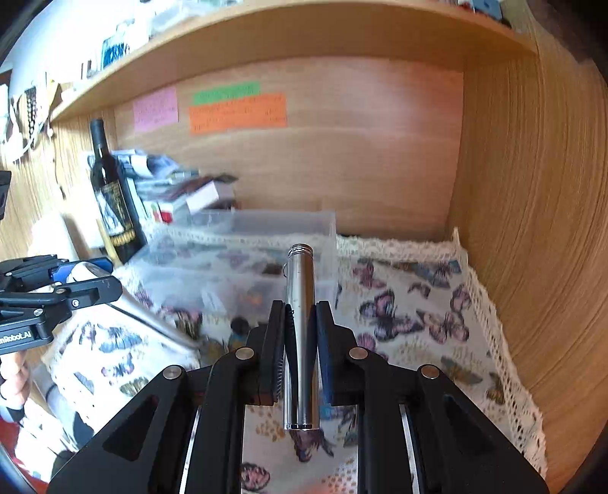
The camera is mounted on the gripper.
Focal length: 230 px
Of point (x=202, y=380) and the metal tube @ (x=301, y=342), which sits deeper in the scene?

the metal tube @ (x=301, y=342)

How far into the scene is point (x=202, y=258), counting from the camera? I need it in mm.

about 377 millimetres

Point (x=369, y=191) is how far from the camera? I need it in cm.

about 40.6 centimetres

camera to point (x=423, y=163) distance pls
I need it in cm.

about 35.1 centimetres

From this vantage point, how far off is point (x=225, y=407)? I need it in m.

about 0.052 metres

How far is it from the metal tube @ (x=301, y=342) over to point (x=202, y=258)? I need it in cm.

about 32.4 centimetres

